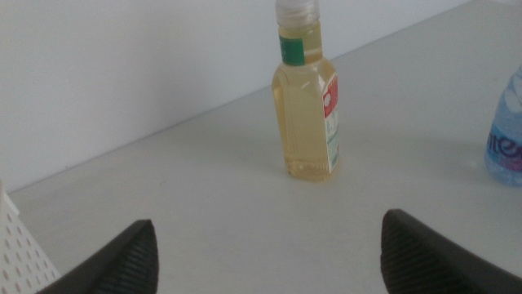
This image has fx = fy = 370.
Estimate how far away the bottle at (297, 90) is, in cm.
37.6
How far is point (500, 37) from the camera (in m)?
0.632
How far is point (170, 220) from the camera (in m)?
0.433
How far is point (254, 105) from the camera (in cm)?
59.2
